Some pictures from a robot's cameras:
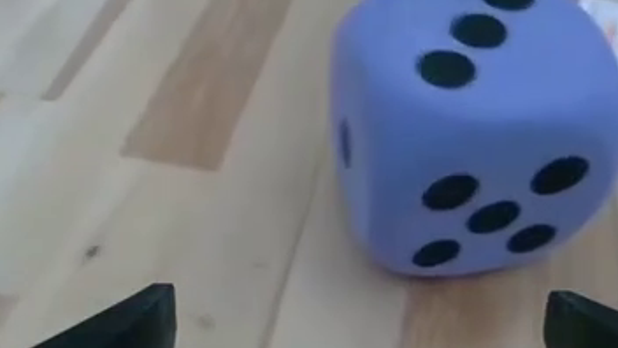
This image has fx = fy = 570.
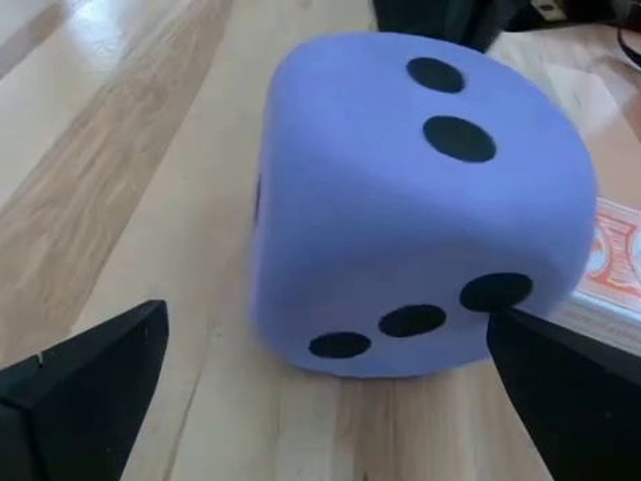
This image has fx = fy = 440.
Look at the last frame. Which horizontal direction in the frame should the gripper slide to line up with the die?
Right
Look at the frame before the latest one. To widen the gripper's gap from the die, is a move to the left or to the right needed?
Left
